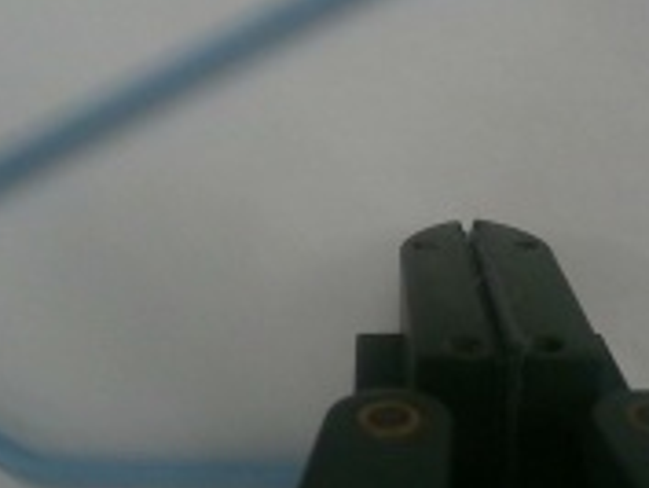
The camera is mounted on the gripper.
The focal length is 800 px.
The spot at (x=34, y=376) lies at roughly 0.131 meters from the camera.
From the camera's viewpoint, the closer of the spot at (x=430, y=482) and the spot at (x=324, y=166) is the spot at (x=430, y=482).
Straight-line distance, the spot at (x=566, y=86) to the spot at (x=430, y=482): 0.078 meters.
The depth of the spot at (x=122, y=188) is 0.134 meters.
